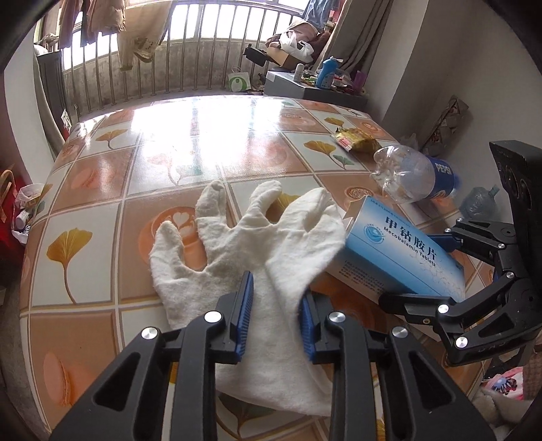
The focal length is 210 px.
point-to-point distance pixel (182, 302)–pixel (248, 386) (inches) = 2.3
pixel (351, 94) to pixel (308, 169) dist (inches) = 43.2
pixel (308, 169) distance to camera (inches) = 8.4
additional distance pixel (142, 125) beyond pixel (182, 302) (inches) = 4.9
